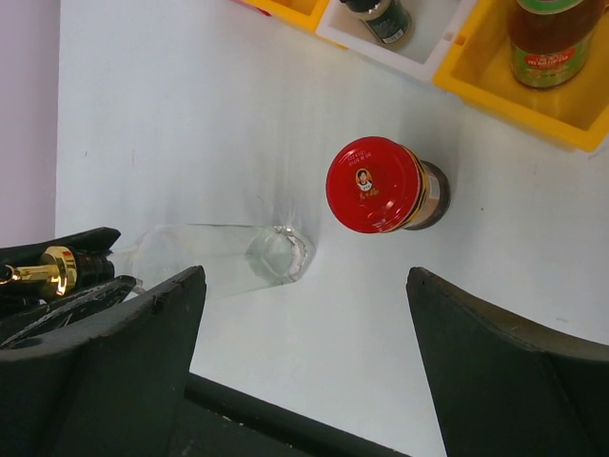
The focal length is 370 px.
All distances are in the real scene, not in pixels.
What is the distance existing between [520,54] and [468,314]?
243 mm

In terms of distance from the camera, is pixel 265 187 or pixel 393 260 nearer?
pixel 393 260

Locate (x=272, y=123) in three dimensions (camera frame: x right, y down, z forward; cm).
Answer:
(-4.4, -13.1, 45.4)

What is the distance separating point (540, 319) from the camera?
31.5cm

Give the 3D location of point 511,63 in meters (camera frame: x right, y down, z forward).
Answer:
(0.163, -0.135, 0.296)

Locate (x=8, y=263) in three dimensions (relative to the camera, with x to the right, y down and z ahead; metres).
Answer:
(-0.178, 0.019, 0.218)

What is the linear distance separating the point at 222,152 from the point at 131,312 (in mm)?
425

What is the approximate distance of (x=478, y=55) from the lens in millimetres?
299

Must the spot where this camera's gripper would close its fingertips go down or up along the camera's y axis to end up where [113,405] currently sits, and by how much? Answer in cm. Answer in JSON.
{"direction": "down", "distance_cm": 2.1}

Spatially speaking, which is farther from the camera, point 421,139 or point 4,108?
point 4,108

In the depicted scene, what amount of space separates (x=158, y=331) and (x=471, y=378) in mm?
84

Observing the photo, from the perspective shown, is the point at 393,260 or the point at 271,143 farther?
the point at 271,143

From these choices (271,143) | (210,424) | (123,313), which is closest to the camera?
(123,313)

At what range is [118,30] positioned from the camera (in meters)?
0.609

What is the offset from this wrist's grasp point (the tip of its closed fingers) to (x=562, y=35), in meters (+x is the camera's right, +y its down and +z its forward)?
(0.154, -0.135, 0.072)

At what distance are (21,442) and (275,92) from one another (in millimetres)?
441

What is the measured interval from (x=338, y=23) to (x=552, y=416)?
1.135ft

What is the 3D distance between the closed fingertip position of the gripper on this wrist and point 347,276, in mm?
263

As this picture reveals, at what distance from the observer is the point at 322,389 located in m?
0.426

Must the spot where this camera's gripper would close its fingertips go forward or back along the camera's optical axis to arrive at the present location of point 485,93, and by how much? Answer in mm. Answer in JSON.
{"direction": "forward", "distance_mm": 115}

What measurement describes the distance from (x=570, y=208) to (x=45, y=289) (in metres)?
0.382

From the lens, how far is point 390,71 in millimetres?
378

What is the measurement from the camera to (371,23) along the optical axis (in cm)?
32.5

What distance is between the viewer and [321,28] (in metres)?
0.332

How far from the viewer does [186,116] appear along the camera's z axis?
53.0 cm

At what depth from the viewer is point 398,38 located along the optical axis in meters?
0.356

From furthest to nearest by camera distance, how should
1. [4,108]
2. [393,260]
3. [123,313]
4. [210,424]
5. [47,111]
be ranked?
[47,111] → [4,108] → [210,424] → [393,260] → [123,313]
